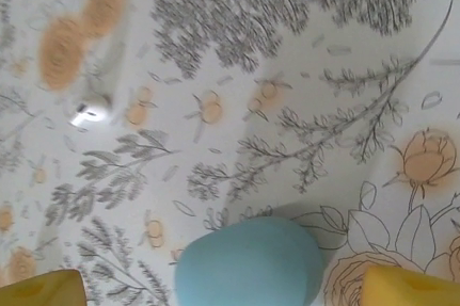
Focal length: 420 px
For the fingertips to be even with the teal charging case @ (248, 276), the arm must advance 44 millimetres.
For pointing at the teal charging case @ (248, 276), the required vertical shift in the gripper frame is down.
